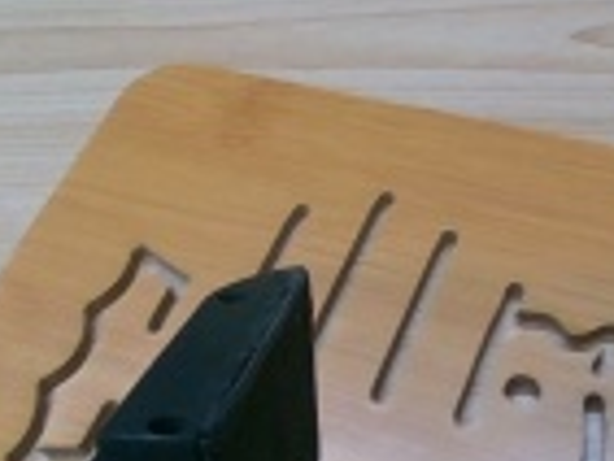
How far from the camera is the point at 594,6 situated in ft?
0.67

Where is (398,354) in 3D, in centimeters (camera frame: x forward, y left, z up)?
(16.7, -1.7, -2.2)

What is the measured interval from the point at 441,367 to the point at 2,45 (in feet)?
0.46

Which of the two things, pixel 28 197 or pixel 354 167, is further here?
pixel 28 197

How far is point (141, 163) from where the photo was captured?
207 millimetres

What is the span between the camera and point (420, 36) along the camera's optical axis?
8.33 inches

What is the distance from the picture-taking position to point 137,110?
0.22 meters

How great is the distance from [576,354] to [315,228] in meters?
0.06

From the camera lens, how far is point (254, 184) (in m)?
0.20

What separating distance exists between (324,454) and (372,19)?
4.11 inches

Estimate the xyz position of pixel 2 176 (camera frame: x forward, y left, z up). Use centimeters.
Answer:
(21.8, 6.3, 1.1)

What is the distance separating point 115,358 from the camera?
0.18 metres

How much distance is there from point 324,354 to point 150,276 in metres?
0.04

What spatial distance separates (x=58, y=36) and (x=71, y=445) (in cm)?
10.8

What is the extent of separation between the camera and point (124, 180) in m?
0.20

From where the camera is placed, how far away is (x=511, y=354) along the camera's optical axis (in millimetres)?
161

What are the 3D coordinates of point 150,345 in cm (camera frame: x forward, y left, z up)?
(18.2, 2.8, -2.2)

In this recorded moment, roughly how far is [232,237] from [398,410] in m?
0.05

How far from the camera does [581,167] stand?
17.8cm
